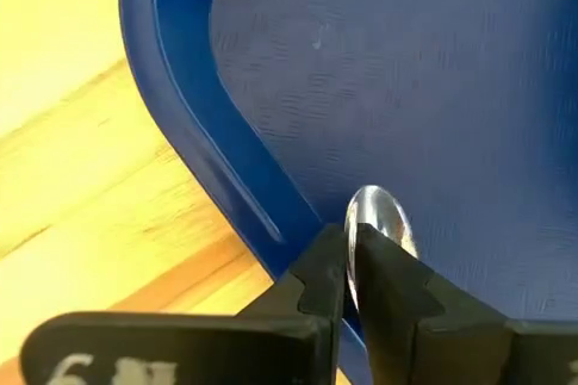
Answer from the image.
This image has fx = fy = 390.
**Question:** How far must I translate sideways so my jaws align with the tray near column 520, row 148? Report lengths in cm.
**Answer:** 6.7 cm right

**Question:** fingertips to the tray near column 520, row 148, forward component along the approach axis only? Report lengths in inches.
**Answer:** 1.6 in

